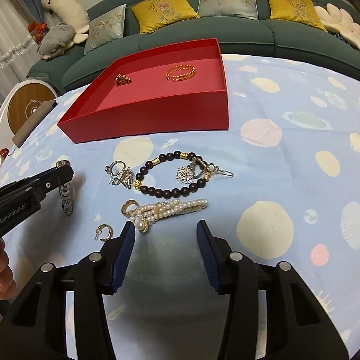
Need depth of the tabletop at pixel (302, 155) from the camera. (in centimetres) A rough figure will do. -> 14 centimetres.
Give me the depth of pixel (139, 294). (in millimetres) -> 111 millimetres.
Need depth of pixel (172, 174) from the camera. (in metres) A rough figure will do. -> 0.16 metres.
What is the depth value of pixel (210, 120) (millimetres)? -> 168 millimetres.
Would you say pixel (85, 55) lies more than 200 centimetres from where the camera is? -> Nope.
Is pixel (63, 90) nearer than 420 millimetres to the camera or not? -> Nope.
